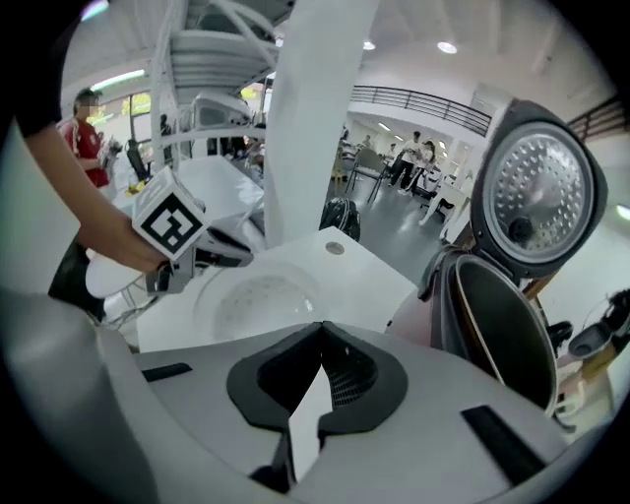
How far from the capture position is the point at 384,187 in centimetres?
337.2

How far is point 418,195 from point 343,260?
14.133 ft

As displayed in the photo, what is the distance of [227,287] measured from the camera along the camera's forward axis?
0.275m

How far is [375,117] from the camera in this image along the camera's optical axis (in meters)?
4.094

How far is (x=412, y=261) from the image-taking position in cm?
150.8

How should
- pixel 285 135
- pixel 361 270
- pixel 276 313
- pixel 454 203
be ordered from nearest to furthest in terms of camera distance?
pixel 276 313 < pixel 361 270 < pixel 285 135 < pixel 454 203

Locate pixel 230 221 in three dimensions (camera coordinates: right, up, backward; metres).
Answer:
(-0.521, 0.167, -0.766)

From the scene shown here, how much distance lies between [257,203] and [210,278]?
63.4 centimetres

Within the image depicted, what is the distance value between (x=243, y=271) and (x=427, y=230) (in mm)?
2613

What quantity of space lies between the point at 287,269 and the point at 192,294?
21.8 cm

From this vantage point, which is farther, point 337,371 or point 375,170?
point 375,170

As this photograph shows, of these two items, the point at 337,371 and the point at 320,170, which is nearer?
the point at 337,371

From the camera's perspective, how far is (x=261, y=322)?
24.3 cm

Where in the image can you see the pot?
(502,331)

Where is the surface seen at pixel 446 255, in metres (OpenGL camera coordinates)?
(0.180, -0.006, -0.178)

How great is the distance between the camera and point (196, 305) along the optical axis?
0.751ft

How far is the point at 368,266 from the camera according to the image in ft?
1.325

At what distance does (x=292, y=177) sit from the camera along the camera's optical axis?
550mm
